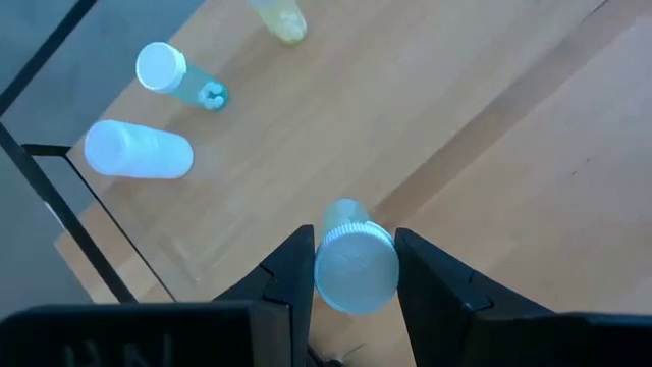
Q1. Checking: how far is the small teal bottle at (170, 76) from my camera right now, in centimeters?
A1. 17.8 centimeters

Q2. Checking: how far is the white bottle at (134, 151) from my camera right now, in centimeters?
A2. 19.0 centimeters

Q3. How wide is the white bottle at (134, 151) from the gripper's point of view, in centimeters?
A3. 3.2 centimeters

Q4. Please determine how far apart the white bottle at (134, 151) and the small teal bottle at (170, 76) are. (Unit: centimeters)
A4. 4.8 centimeters

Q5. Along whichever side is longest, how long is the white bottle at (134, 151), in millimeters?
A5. 65 millimeters

